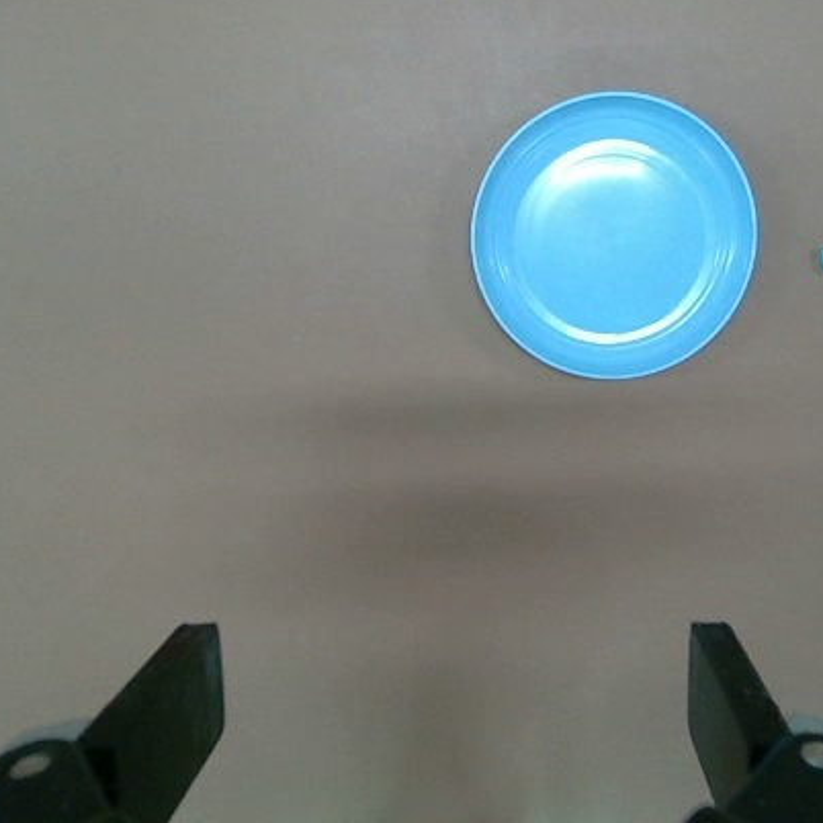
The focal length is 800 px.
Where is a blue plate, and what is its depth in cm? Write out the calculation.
Pixel: (613, 234)
Edge pixels: (471, 235), (756, 235)
Apparent size = 756 - 471 = 285 px
Actual size: about 19.6 cm
Depth = focal length * actual size / apparent size = 800 * 19.6 / 285 = 55.0 cm
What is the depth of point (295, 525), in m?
0.60
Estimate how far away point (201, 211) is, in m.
0.57
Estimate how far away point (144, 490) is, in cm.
59.8
